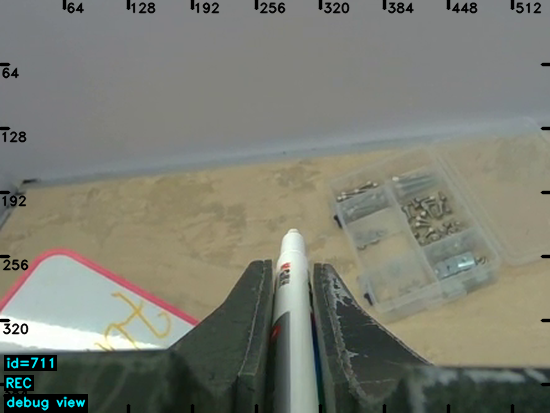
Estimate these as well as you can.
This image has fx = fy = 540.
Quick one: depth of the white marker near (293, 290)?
12.7 centimeters.
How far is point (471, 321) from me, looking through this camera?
53.0 centimeters.
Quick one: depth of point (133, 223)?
80.1 centimeters.
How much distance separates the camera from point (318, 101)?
72.6 centimeters.
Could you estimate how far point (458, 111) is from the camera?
69.3 centimeters.
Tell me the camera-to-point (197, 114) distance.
78.9 centimeters.
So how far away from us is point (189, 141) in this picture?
83.3 centimeters.
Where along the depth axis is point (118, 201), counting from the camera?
85.1 centimeters.
